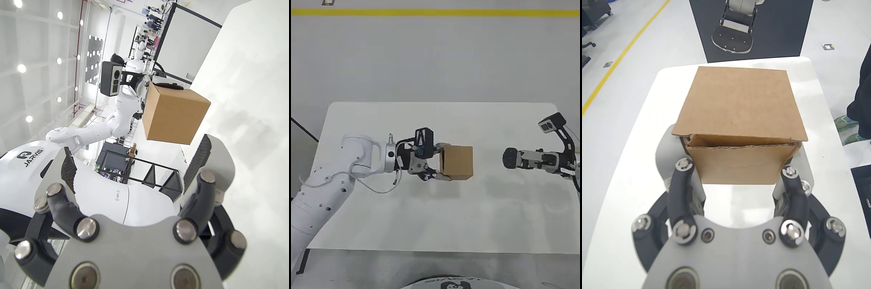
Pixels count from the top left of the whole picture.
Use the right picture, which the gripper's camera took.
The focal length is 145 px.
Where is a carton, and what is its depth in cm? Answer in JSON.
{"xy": [737, 109], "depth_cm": 10.0}
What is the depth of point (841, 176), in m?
0.311
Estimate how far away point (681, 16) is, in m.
2.518
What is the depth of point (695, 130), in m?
0.089
